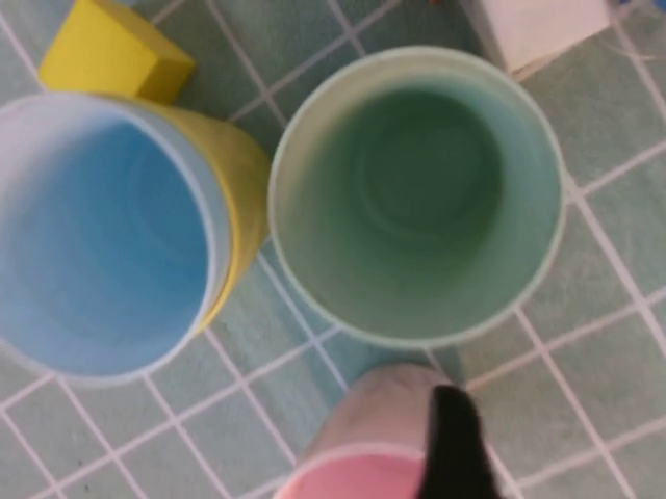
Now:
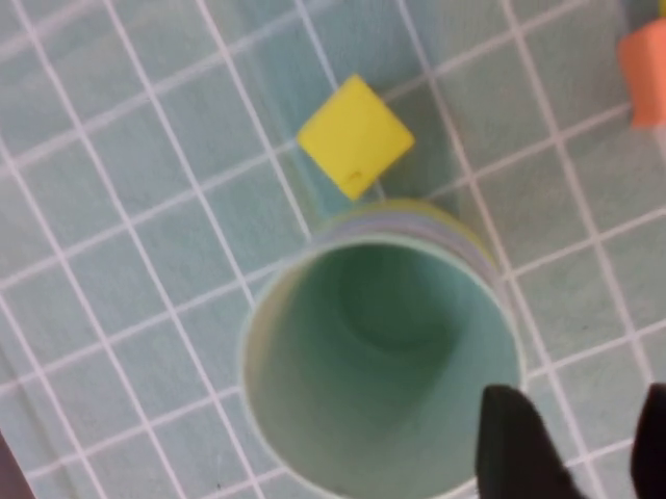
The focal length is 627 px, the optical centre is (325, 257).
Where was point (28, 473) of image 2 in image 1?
out of view
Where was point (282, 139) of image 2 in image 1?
hidden
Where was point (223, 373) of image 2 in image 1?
hidden
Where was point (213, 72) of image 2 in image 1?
out of view
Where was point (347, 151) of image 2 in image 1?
[80, 83]
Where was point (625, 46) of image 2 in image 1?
out of view
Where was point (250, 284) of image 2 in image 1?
hidden
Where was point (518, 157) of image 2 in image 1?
[313, 62]
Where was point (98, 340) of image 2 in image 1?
out of view
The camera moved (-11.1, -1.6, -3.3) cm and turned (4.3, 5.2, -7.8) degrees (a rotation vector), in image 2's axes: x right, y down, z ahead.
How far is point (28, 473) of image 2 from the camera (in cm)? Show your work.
Same point in image 1: out of view, so can't triangulate
Depth ≈ 35.0 cm
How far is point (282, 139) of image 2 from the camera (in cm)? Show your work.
Same point in image 1: hidden, so can't triangulate
Depth ≈ 31.2 cm
